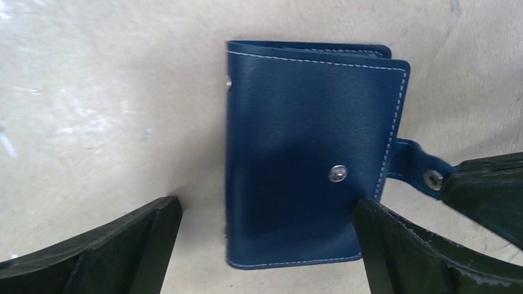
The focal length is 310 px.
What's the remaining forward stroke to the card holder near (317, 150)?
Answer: Approximately 1.0 cm.
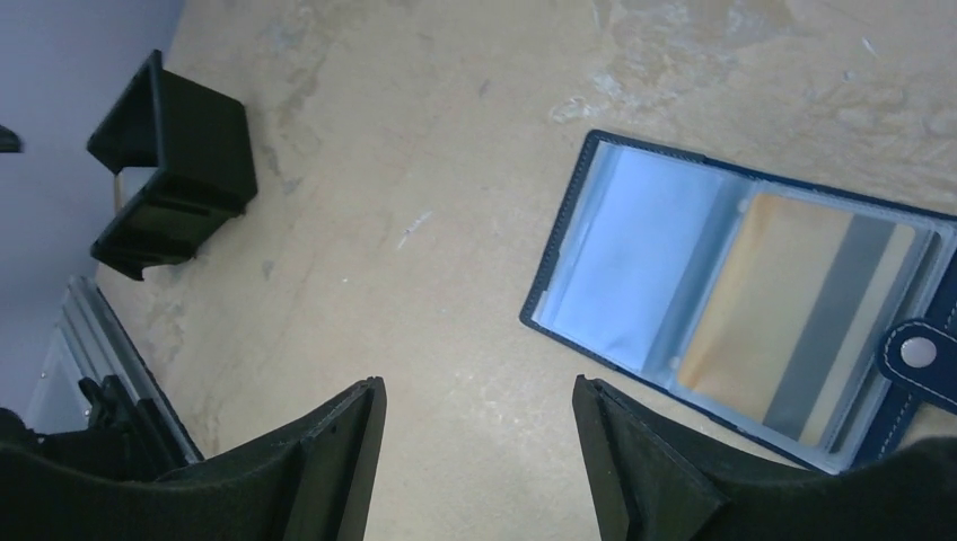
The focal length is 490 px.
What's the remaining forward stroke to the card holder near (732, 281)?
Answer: Approximately 5.9 cm.
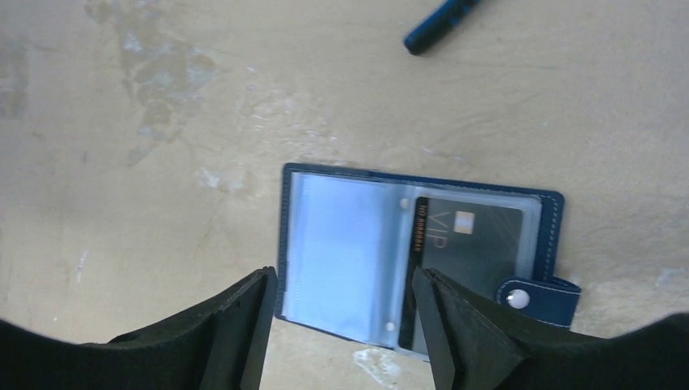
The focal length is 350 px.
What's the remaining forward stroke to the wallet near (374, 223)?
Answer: Approximately 4.5 cm.
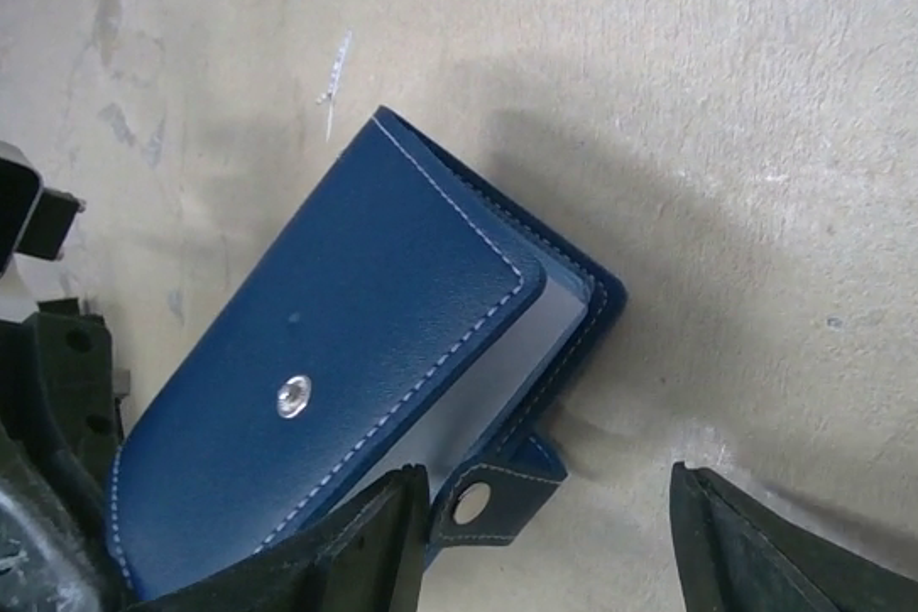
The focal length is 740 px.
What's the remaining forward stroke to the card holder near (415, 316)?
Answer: Approximately 1.0 cm.
